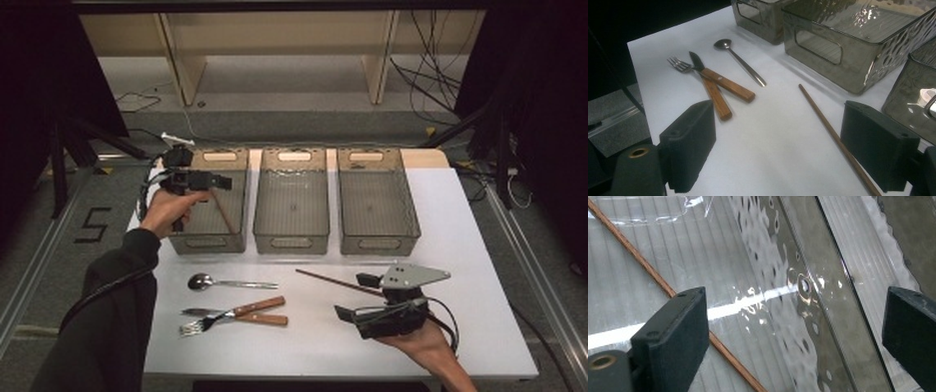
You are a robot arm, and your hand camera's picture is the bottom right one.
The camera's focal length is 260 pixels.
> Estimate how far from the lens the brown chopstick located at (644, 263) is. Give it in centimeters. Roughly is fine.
20 centimeters
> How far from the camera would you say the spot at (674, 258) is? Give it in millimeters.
214 millimeters
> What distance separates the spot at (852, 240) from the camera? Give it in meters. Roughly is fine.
0.30 meters
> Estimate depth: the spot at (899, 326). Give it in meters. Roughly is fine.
0.09 meters
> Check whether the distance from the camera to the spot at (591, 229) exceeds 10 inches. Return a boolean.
false
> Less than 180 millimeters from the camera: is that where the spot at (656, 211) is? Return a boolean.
false
